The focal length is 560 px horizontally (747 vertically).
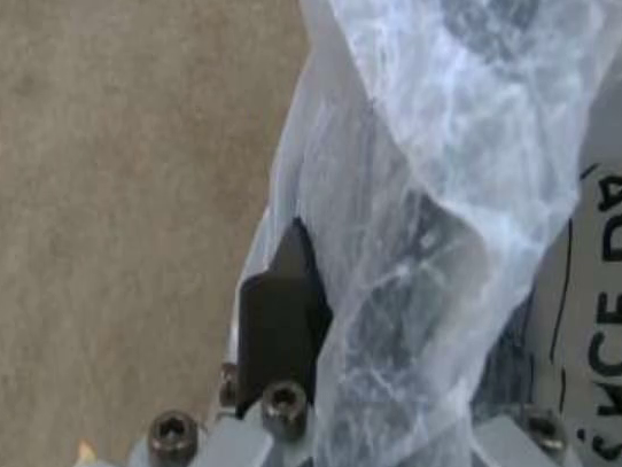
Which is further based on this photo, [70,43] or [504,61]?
[70,43]

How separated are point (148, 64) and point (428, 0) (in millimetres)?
411

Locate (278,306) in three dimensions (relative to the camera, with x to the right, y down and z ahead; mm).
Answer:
(-7, 12, 125)

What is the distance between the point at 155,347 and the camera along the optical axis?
0.440 m

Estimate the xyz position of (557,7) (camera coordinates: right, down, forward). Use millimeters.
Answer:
(37, -26, 89)

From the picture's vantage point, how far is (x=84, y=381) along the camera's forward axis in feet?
1.422

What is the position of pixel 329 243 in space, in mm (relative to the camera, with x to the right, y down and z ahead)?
(4, 2, 126)

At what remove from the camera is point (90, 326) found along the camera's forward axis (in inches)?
17.34

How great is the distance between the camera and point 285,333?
0.121m

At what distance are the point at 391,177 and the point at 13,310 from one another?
43.8cm

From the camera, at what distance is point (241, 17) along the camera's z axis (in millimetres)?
476

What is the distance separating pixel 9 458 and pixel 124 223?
0.168 meters

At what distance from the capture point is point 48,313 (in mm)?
440

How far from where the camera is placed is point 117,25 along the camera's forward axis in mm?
469

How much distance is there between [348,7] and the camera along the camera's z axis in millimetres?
97

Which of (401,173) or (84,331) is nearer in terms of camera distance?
(401,173)

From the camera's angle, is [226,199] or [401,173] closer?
[401,173]

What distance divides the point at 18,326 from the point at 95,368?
0.071 meters

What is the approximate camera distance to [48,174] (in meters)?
0.450

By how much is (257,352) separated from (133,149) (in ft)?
1.223

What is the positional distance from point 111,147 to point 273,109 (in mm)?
137
